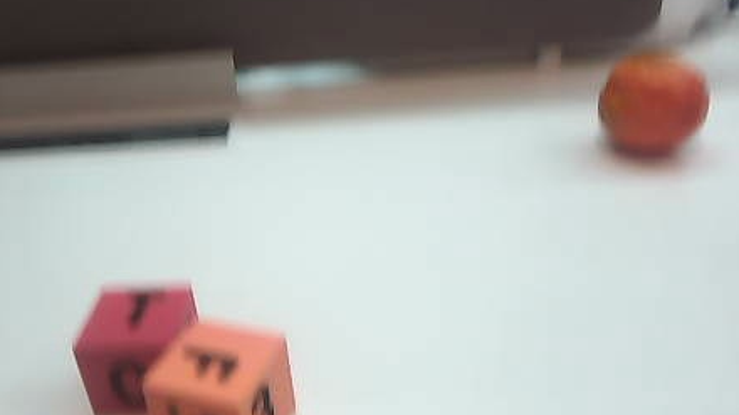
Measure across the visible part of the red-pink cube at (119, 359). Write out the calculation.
True size ≈ 7.2 cm
Edges: (92, 409), (160, 285)
Size in the image = √((160 - 92)² + (409 - 285)²) = 141 px
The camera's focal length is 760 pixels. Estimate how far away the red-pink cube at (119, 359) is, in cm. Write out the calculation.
Depth = focal length × true size / size in the image = 760 × 7.2 / 141 = 38.8 cm
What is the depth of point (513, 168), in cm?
59.7
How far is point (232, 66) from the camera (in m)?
0.762
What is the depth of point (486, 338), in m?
0.427
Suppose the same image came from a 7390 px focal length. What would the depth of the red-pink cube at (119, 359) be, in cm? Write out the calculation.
Depth = focal length × true size / size in the image = 7390 × 7.2 / 141 = 377.4 cm
